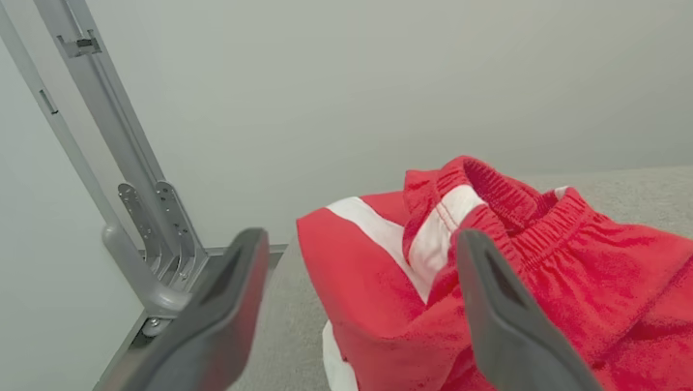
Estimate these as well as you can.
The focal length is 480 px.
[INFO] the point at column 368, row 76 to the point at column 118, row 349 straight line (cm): 57
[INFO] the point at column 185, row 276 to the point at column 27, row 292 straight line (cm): 35
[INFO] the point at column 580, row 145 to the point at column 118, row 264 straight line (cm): 74
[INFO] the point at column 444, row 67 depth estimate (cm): 68
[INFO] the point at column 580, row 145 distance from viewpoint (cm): 71
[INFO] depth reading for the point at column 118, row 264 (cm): 75
